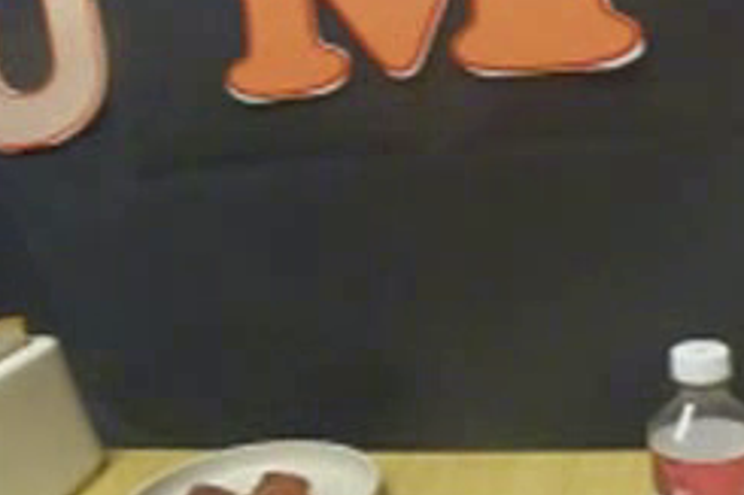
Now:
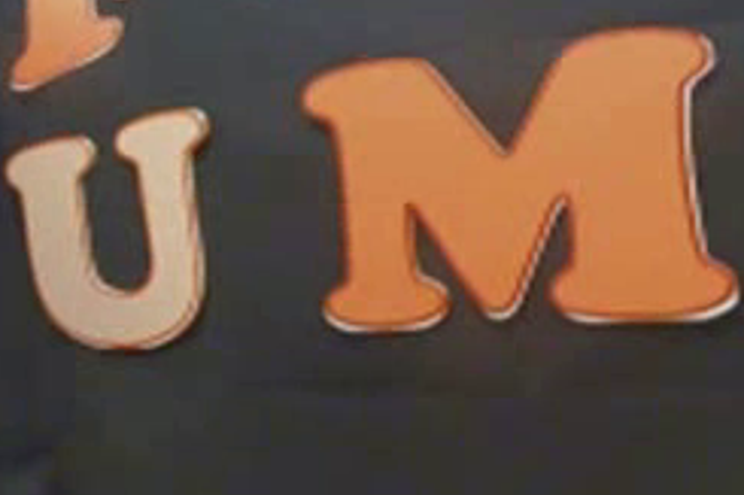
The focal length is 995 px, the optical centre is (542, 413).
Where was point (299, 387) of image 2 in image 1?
[204, 166]
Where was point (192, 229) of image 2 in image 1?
[93, 23]
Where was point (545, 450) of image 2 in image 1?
[454, 218]
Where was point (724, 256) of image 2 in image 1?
[627, 9]
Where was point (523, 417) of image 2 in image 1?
[431, 175]
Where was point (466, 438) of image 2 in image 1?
[374, 210]
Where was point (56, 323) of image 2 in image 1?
out of view
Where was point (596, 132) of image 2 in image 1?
out of view
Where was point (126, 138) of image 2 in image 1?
out of view
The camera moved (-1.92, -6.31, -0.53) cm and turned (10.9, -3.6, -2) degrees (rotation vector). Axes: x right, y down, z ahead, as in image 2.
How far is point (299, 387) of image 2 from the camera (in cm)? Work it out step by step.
Same point in image 1: (204, 166)
Lens distortion: too large to triangulate
Depth by eye ≈ 83.9 cm
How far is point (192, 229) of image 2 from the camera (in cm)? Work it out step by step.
Same point in image 1: (93, 23)
Lens distortion: too large to triangulate
Depth by eye ≈ 83.8 cm
